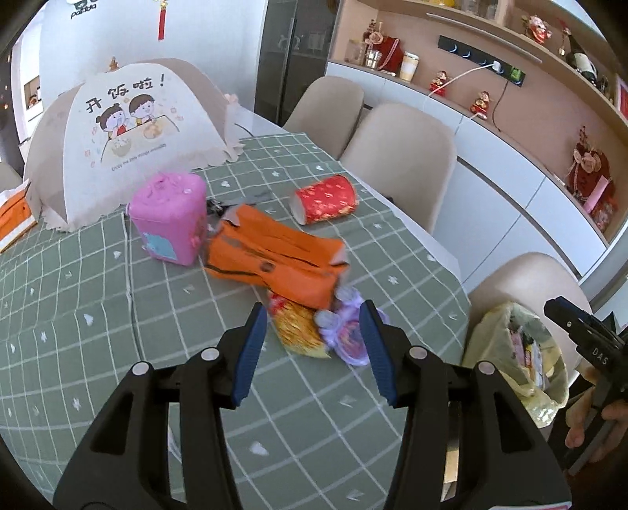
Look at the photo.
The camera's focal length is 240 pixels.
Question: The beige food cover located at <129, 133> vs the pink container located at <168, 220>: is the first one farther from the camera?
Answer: Yes.

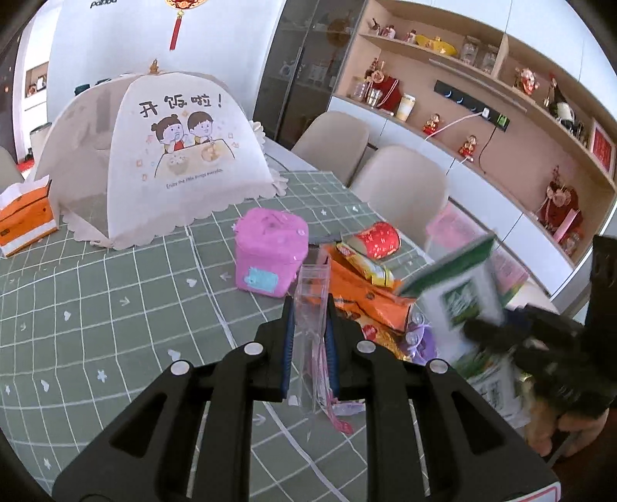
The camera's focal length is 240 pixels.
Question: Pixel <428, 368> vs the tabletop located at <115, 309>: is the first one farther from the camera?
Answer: No.

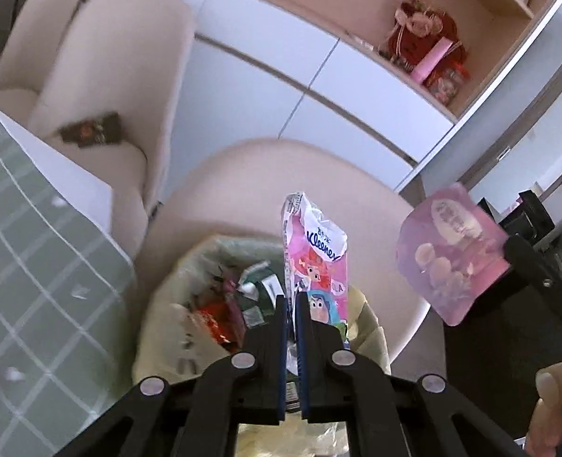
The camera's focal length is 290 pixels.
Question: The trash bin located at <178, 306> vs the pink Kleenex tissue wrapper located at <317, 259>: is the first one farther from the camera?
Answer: Yes.

